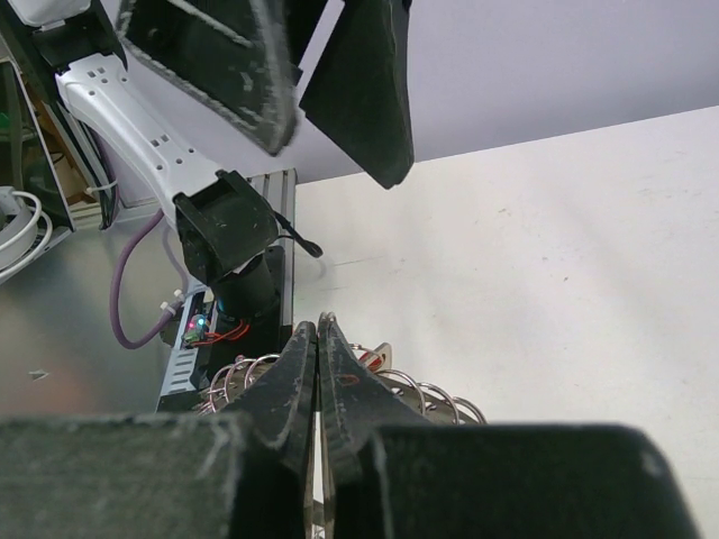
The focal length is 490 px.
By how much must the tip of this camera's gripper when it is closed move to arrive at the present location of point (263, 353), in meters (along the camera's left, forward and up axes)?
(0.079, 0.307, -0.061)

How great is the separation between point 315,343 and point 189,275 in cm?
49.8

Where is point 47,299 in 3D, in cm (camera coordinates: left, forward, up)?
(39.5, 58.2, -3.8)

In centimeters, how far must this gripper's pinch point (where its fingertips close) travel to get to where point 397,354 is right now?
29.9

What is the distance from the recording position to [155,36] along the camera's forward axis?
15.8 centimetres

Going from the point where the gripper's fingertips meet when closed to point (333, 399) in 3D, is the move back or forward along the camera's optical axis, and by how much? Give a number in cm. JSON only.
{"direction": "back", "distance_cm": 6.1}

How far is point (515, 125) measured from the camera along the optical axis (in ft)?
2.510

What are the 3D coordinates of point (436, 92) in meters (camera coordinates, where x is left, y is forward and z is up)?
(-0.111, 0.719, 0.258)

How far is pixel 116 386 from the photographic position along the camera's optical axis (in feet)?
1.498

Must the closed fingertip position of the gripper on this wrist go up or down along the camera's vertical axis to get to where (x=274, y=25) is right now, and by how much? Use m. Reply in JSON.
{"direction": "up", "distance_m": 0.084}

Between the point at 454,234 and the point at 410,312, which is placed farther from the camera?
the point at 454,234

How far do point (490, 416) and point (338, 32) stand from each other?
29.8cm

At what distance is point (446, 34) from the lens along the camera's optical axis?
2.186 ft

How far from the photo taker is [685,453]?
0.337 m

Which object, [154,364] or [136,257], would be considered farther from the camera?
[136,257]

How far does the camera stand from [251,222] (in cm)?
42.3

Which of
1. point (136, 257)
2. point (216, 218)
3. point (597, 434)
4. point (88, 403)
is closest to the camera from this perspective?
point (597, 434)

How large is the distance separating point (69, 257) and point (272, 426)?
703 mm

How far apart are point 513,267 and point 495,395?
0.528 feet

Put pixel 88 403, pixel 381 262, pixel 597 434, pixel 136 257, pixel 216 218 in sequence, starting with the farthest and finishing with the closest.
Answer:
pixel 136 257, pixel 381 262, pixel 88 403, pixel 216 218, pixel 597 434

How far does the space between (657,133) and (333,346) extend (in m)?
0.714

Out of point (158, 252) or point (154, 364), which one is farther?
point (158, 252)

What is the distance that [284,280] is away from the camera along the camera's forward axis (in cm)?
53.4

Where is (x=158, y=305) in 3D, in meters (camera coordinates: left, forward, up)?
(0.233, 0.546, -0.043)

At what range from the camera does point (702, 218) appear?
0.525 m

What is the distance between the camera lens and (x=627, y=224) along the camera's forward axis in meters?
0.535

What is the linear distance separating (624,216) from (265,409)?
0.560m
